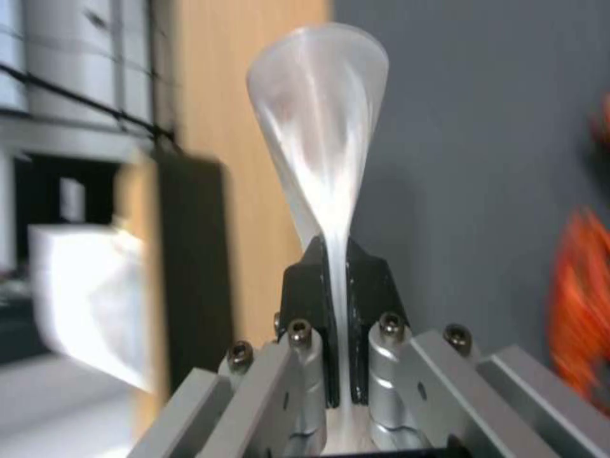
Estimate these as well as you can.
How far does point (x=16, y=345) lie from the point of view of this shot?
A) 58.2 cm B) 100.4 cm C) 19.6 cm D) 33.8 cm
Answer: D
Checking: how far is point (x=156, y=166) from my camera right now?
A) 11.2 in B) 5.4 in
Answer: A
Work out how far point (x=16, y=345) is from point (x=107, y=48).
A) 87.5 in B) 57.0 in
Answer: A
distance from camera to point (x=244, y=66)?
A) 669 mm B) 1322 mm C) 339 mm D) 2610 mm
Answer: C
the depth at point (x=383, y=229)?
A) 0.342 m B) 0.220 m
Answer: B
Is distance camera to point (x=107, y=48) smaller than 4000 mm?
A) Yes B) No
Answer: A
